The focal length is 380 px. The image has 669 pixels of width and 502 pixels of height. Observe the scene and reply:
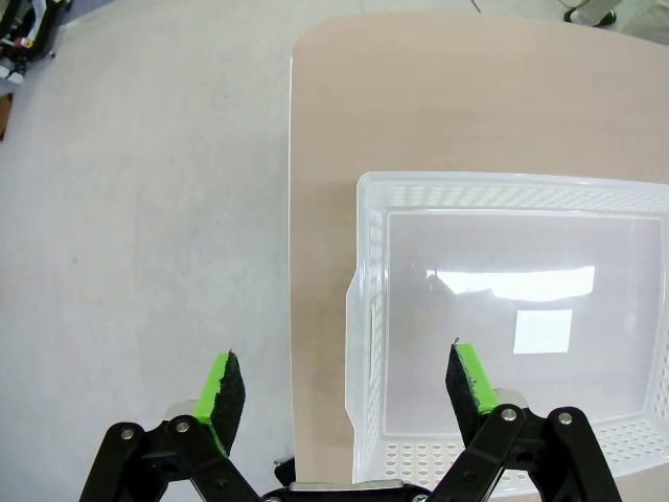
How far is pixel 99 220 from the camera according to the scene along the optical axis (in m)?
1.33

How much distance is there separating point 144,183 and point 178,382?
760mm

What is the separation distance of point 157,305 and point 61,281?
0.57 metres

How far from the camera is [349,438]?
296 mm

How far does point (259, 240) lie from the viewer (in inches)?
48.35

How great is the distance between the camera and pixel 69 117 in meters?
1.37

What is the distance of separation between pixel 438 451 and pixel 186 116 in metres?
1.35

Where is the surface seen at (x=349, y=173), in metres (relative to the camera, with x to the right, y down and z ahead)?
(0.013, -0.066, 0.295)

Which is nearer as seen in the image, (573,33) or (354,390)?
(354,390)

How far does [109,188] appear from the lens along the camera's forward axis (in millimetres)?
1325

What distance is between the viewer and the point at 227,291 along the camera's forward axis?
4.099ft

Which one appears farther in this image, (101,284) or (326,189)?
(101,284)

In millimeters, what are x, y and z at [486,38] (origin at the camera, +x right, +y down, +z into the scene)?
(133, -190, 274)

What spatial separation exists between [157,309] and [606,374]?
1372mm

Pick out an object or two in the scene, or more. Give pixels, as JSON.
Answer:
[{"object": "basket", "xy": [372, 346]}]

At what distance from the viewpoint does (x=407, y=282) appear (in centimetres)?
28.7

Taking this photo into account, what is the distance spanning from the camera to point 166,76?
4.202ft
